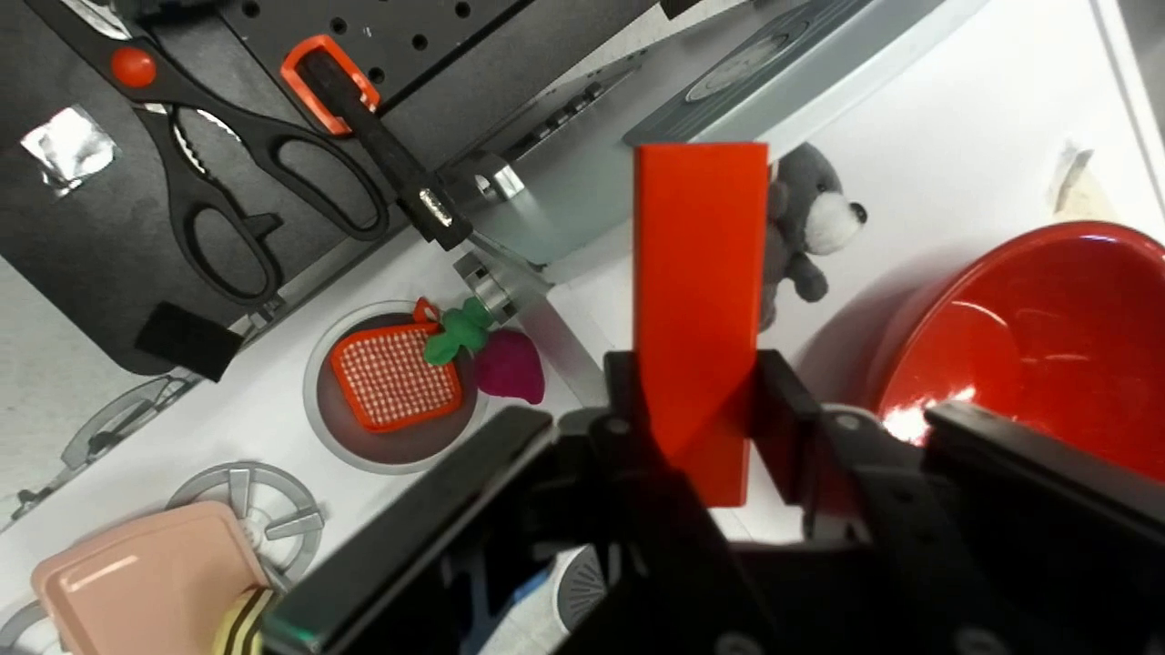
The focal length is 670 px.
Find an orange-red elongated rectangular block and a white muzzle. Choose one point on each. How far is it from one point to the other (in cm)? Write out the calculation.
Orange-red elongated rectangular block: at (701, 246), depth ≈ 15.2 cm
White muzzle: at (832, 225), depth ≈ 20.4 cm
Difference in the image plane ≈ 5.1 cm
Depth difference = 20.4 - 15.2 = 5.2 cm
Straight-line distance = √(difference in the image plane² + depth difference²) = √(5.1² + 5.2²) = 7.3 cm
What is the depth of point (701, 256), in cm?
15.3
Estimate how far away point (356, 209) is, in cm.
32.6
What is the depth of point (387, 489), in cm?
63.2
